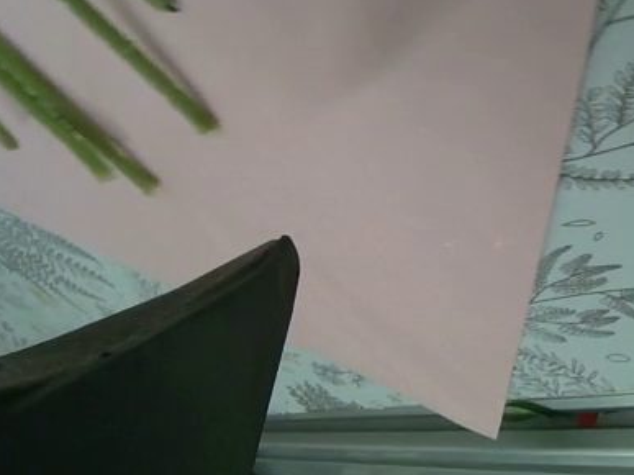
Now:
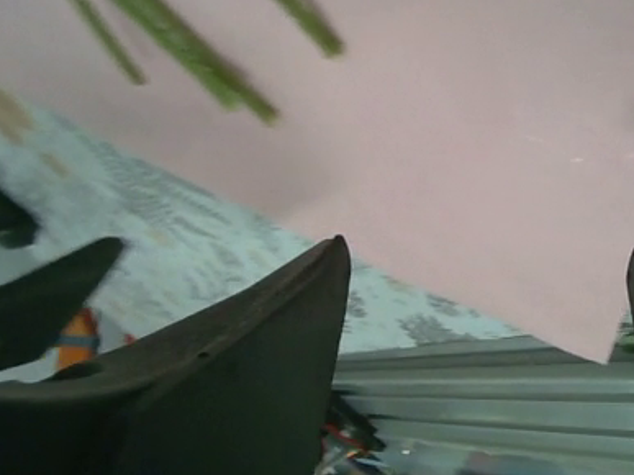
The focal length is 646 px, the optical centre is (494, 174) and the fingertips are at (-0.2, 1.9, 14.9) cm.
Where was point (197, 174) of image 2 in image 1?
[77, 236]
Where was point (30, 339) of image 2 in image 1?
out of view
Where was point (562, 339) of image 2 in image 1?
[451, 408]
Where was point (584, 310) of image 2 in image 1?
[471, 381]
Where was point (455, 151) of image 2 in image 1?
[332, 229]
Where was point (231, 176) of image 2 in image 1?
[113, 240]
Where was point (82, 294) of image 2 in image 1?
out of view
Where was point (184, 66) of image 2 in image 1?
[57, 133]
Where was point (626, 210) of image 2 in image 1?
[501, 292]
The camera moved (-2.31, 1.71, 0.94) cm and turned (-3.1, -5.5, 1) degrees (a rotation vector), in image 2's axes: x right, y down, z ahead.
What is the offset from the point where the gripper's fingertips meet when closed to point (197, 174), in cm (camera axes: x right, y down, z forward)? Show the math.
Match in image 1: (77, 236)
Lens distortion: small
Without the rotation = (77, 236) rotated by (3.1, 5.5, -1) degrees = (162, 205)
Parallax in x = 162 - 197 = -35 px
Pixels from centre = 162 - 494 = -332 px
Depth = (focal length * move right - pixels from centre * move ahead) / parallax = (646 * (-2.31) - (-332) * 0.94) / (-35) = (-1492.26 - (-312.08)) / (-35) = -1180.18 / (-35) = 33.7 cm
Right of the camera = (x - centre x) * depth / focal length = (197 - 494) * 33.7 / 646 = -15.5 cm
Down from the camera = (y - centre y) * depth / focal length = (174 - 174) * 33.7 / 646 = 0.0 cm
From the fingertips = (right, down, depth) - fingertips = (-15.5, 0.0, 33.7) - (-0.2, 1.9, 14.9) = (-15.3, -1.9, 18.8) cm
Between the fingers? no
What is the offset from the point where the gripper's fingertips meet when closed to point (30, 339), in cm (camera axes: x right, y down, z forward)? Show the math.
Match in image 1: out of view, so can't triangulate
Estimated depth: about 26.7 cm
Right of the camera: about -19.4 cm
Down from the camera: about 6.9 cm
From the fingertips = (right, down, depth) - fingertips = (-19.4, 6.9, 26.7) - (-0.2, 1.9, 14.9) = (-19.2, 5.0, 11.8) cm
Between the fingers? no
